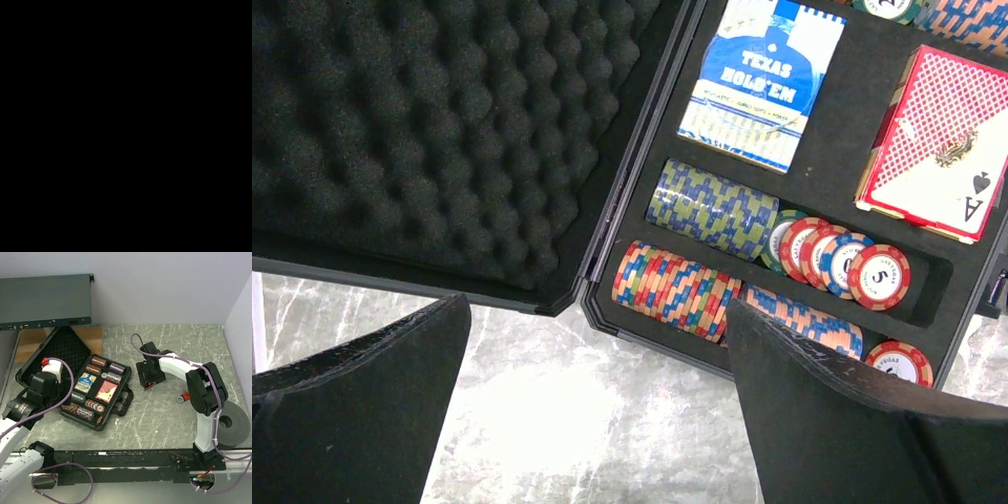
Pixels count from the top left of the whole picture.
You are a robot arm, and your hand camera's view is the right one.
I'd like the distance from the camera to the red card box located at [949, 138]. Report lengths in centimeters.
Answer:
About 24.2 centimeters.
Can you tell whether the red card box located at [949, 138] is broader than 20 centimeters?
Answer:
Nope.
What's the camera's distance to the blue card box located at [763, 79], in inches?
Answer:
About 9.8 inches.
